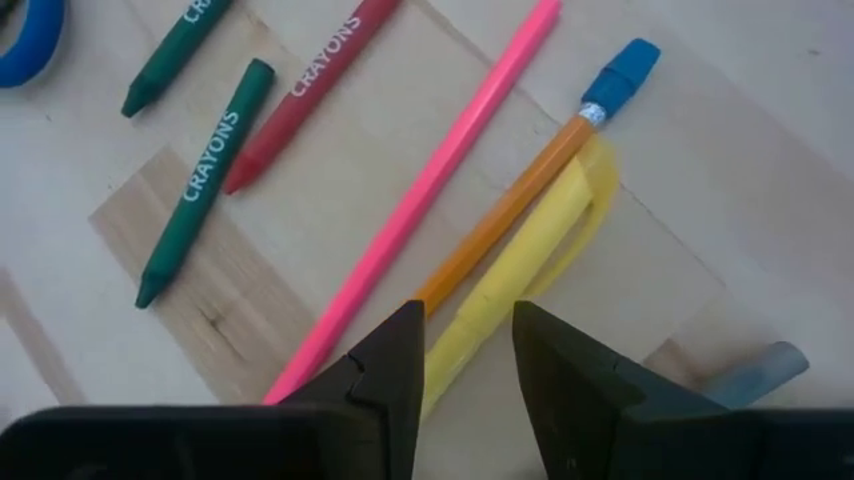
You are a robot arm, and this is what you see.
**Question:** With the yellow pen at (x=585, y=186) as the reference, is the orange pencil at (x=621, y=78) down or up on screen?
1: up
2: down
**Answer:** 1

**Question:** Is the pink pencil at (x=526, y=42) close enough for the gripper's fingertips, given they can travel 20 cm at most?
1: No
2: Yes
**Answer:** 2

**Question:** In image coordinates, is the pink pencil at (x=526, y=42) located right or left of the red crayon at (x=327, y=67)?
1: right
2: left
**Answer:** 1

